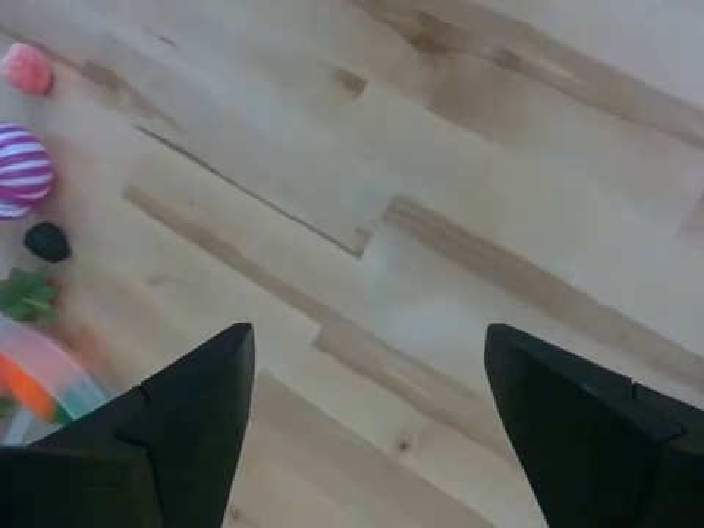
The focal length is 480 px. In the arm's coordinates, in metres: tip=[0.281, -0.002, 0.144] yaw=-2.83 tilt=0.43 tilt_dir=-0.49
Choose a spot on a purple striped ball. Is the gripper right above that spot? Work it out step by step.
Purple striped ball: at (8, 165)
Where the gripper would land: (446, 281)
Offset right in the image: about -0.246 m
Offset up in the image: about 0.065 m
Image right, in the arm's axes = (cos(yaw), sin(yaw)) = (cos(-2.83), sin(-2.83)) = (-0.952, -0.307)
Image up, in the arm's axes = (-sin(yaw), cos(yaw)) = (0.307, -0.952)
Move = offset right * image right + offset up * image up = -0.246 * (-0.952, -0.307) + 0.065 * (0.307, -0.952) = (0.254, 0.014) m
New position = tip + move = (0.281, -0.002) + (0.254, 0.014) = (0.535, 0.012) m
Length of the move = sqrt(0.254^2 + 0.014^2) = 0.254 m
Lined up (within 0.02 m)? 0.254 >= 0.02, so no
